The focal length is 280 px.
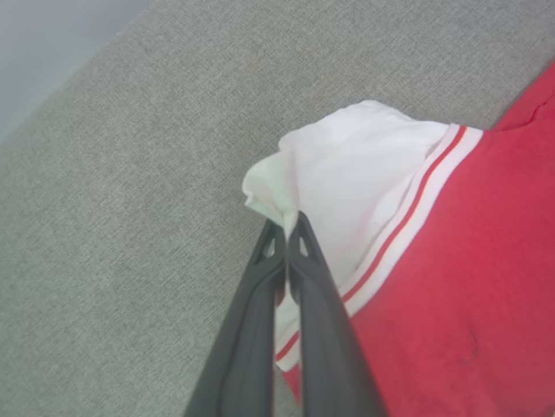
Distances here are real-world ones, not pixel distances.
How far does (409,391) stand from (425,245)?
0.080 metres

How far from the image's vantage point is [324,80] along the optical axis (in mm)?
171

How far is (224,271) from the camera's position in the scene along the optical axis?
0.546 ft

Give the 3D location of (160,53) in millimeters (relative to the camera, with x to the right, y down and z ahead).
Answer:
(-78, -104, 189)

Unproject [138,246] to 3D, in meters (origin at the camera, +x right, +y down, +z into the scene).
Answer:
(-0.082, 0.022, 0.174)

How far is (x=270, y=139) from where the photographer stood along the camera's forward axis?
171 mm

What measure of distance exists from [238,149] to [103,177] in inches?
3.44

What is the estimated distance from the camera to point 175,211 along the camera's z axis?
0.173m

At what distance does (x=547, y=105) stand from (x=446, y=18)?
0.084 metres

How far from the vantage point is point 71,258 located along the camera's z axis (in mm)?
178

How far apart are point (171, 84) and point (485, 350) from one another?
0.247 m

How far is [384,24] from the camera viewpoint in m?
0.171

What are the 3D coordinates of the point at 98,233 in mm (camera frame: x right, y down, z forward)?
(-108, 15, 178)

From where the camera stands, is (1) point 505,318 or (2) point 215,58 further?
(2) point 215,58

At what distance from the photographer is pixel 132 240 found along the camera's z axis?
175 millimetres

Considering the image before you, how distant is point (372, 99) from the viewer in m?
0.166

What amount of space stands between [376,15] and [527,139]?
12.3 cm

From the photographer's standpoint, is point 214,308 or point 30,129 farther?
point 30,129

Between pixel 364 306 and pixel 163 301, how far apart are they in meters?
0.114

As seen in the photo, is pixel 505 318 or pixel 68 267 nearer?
pixel 505 318

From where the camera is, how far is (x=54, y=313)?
17.6 cm
